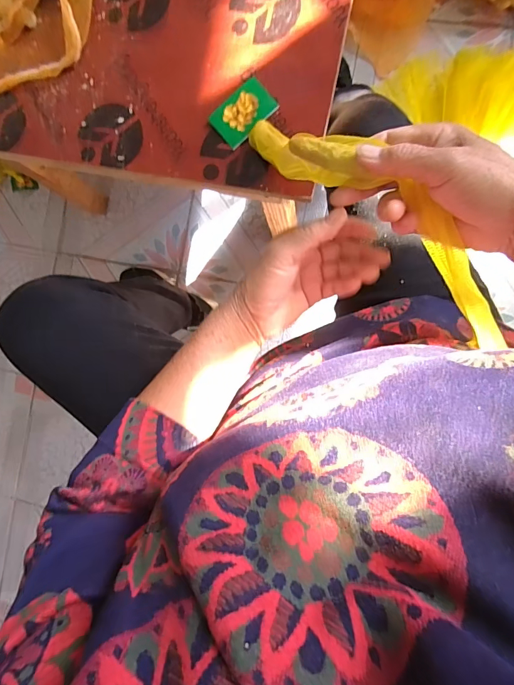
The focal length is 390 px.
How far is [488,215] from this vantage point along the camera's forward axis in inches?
9.55

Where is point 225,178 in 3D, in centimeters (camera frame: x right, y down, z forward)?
(-3.2, -16.7, 39.3)

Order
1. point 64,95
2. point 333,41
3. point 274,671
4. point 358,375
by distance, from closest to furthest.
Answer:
point 274,671 < point 358,375 < point 333,41 < point 64,95

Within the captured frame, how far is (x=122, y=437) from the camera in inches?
11.80

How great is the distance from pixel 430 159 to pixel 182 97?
28.1 centimetres

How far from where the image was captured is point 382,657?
13.5cm

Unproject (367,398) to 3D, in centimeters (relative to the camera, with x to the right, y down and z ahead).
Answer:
(6.4, 3.2, 22.3)

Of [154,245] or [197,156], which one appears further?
[154,245]

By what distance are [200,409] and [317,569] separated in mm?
175

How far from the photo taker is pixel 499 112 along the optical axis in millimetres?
734

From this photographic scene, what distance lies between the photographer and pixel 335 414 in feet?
0.724

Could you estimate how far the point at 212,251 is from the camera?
89.1 cm

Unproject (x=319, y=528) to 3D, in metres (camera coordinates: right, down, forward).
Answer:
(0.029, 0.084, 0.176)

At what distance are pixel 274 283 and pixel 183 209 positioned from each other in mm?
668

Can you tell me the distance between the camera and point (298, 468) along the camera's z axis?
193mm

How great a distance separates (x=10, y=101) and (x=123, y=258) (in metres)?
0.504

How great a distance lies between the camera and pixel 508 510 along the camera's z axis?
0.501 feet

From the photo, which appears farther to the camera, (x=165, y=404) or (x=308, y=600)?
(x=165, y=404)

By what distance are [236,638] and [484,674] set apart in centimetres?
8.1

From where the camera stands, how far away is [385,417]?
204mm

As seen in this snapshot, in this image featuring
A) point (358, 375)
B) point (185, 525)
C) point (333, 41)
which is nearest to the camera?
point (185, 525)

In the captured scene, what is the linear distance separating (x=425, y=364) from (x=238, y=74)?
0.349 metres

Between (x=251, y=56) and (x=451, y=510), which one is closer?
(x=451, y=510)
